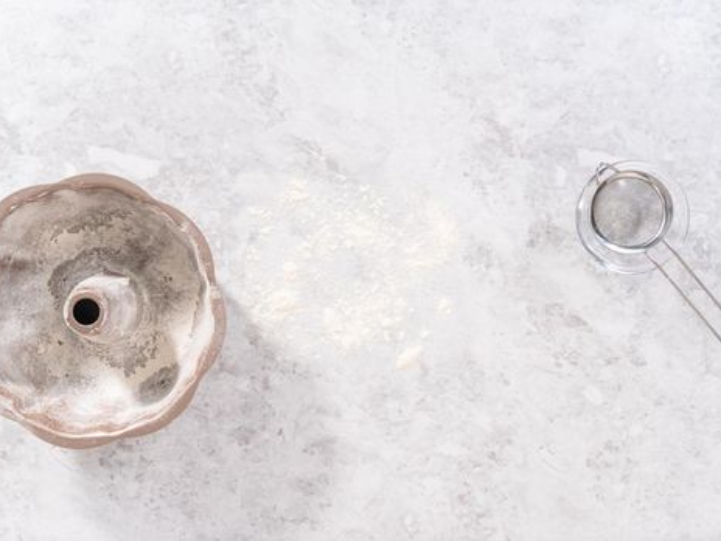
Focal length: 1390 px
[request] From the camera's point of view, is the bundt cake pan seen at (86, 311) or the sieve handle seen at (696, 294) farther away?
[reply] The sieve handle.
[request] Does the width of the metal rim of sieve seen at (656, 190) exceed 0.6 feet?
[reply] No.
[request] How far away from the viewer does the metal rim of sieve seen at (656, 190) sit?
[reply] About 4.4 feet.
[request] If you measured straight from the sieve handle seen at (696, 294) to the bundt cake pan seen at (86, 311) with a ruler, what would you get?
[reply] About 1.9 feet.
